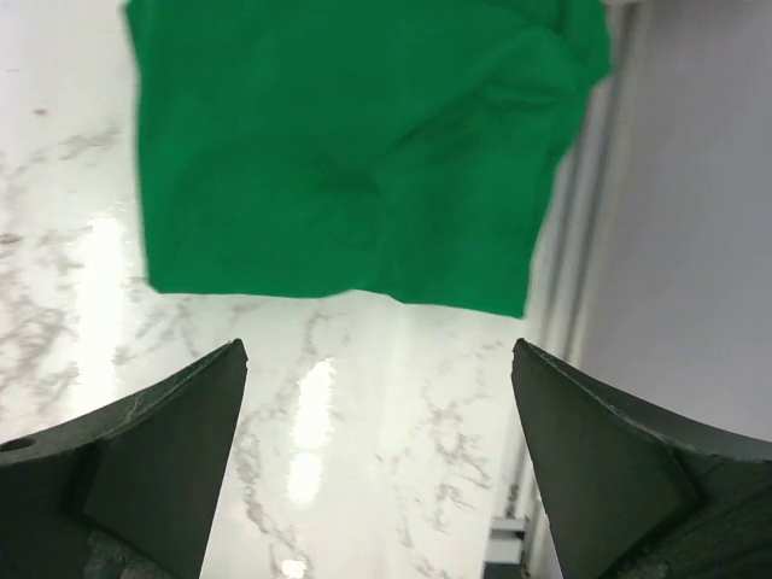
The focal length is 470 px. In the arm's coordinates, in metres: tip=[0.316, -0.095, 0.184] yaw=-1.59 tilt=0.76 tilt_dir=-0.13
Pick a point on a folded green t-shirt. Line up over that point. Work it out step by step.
Folded green t-shirt: pixel (349, 145)
Where the gripper would land: (351, 292)
Gap right in the picture ≈ -0.003 m
Gap up in the picture ≈ 0.089 m
Picture right, in the arm's axes = (cos(yaw), sin(yaw)) = (cos(-1.59), sin(-1.59)) = (-0.019, -1.000)
Picture up, in the arm's axes = (-sin(yaw), cos(yaw)) = (1.000, -0.019)
Move = gap right · picture right + gap up · picture up = -0.003 · (-0.019, -1.000) + 0.089 · (1.000, -0.019) = (0.089, 0.001) m
New position = tip + move = (0.316, -0.095) + (0.089, 0.001) = (0.405, -0.094) m
Length of the move = √(0.089² + 0.001²) = 0.089 m
Lined up to begin with (within 0.02 m)? 0.089 ≥ 0.02, so no
